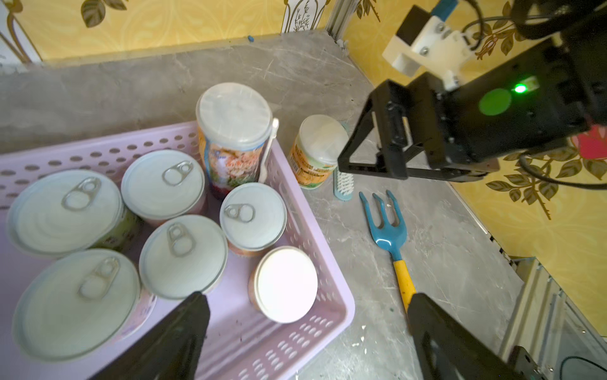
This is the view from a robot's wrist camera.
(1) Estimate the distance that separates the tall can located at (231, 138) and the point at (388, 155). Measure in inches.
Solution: approximately 4.9 inches
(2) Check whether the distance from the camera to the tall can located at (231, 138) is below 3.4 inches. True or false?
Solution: false
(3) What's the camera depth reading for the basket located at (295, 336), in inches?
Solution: approximately 8.9 inches
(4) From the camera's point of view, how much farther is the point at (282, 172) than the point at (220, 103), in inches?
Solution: approximately 2.7 inches
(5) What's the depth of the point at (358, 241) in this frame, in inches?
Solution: approximately 13.6 inches
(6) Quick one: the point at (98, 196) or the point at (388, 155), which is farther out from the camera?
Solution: the point at (98, 196)
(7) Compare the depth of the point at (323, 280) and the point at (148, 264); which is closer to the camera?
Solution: the point at (148, 264)
